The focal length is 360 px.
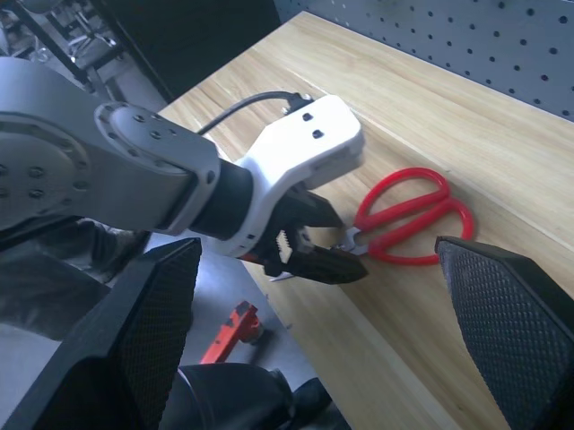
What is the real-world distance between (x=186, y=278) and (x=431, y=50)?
41.3 centimetres

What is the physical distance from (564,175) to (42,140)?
1.161ft

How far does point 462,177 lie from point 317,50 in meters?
0.292

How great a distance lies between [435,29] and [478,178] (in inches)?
7.10

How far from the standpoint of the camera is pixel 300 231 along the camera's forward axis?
240mm

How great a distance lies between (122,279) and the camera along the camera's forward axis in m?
0.076

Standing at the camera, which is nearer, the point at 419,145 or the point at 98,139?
the point at 98,139

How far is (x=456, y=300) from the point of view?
0.092 metres

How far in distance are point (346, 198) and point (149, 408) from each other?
29.3cm

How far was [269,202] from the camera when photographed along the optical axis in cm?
20.9

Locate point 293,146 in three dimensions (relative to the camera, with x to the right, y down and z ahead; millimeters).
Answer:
(7, -39, 203)

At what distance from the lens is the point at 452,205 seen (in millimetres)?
293

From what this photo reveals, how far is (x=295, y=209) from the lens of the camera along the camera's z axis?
22.8 centimetres

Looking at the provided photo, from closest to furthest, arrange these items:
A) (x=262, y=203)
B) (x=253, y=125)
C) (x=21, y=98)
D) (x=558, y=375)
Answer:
(x=558, y=375) → (x=21, y=98) → (x=262, y=203) → (x=253, y=125)

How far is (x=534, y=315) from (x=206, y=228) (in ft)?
0.587

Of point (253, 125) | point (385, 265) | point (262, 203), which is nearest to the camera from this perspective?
point (262, 203)

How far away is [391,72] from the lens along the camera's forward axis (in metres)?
0.420

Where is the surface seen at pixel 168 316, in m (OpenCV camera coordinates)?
(-0.025, 0.022, 0.077)

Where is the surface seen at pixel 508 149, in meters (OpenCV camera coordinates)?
(0.202, -0.058, 0.313)

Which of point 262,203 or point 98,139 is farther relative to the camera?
point 262,203

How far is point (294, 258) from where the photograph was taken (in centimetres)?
23.9

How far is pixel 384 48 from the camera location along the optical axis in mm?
449

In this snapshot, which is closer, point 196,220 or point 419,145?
point 196,220
